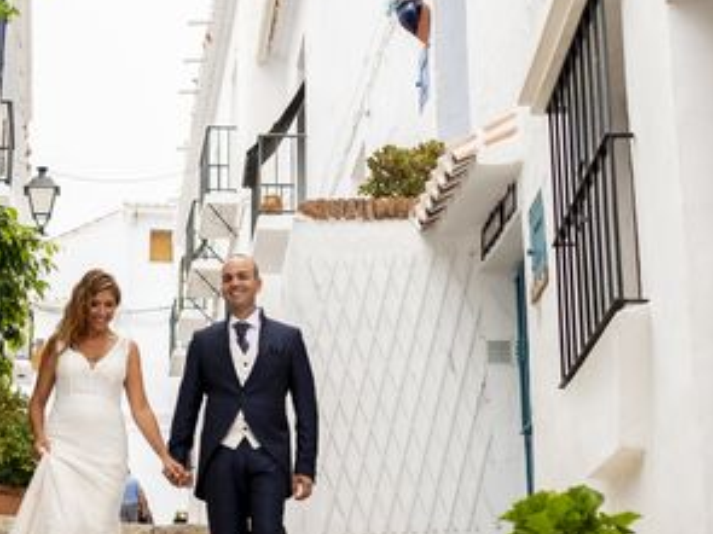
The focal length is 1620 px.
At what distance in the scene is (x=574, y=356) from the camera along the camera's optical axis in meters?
6.37

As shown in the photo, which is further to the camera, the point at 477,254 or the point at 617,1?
the point at 477,254

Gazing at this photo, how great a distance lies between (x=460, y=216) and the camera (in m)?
8.99

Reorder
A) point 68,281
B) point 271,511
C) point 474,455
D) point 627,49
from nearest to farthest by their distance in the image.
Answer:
point 627,49 → point 271,511 → point 474,455 → point 68,281

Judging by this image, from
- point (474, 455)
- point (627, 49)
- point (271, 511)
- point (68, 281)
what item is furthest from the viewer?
point (68, 281)

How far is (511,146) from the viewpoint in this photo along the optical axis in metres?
7.92

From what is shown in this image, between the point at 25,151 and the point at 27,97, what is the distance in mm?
1462

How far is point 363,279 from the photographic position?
9299 millimetres

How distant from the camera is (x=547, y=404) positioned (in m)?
7.14

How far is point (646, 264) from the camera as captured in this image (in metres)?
5.43

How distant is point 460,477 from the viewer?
9074 millimetres

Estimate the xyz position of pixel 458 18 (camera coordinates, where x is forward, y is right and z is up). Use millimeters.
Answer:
(10463, 651, 1602)

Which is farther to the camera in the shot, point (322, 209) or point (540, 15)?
point (322, 209)

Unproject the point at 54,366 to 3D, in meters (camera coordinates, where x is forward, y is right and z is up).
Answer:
(7.40, -1.39, -0.46)

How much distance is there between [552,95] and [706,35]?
1.64 m

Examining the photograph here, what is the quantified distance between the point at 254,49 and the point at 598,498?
20.9 metres

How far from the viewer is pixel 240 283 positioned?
7.43 metres

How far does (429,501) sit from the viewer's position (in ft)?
29.6

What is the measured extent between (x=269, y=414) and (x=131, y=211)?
109 feet

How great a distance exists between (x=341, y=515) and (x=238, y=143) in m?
16.8

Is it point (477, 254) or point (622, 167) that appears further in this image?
point (477, 254)

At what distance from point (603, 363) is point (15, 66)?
2146 cm

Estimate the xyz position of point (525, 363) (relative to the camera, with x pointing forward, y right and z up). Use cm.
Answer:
(906, 93, -53)
